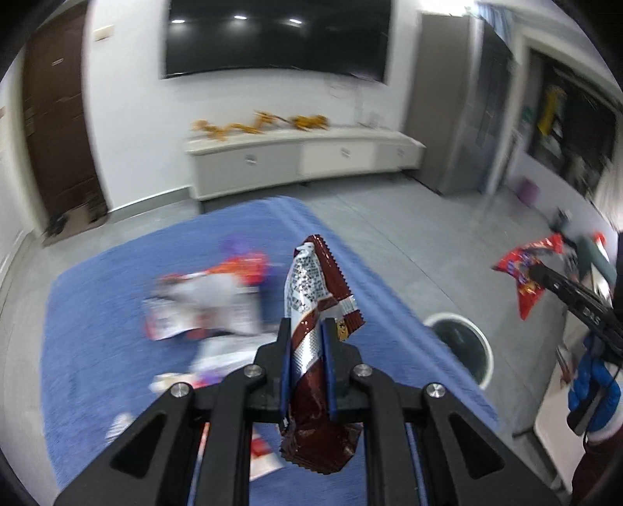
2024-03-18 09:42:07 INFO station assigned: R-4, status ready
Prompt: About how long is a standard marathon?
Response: About 42.2 kilometres

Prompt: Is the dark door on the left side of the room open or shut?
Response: The dark door is shut.

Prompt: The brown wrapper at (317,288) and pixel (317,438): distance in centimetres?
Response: 8.1 centimeters

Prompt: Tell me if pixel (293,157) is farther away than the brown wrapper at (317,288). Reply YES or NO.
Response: YES

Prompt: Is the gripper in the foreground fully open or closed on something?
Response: The gripper is closed on a brown and silver packet.

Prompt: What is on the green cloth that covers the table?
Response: The cloth is blue; several snack packets are on it.

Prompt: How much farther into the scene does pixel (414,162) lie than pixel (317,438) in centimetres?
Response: 176.6 centimeters

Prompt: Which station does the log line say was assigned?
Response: The log line says station R-4 was assigned.

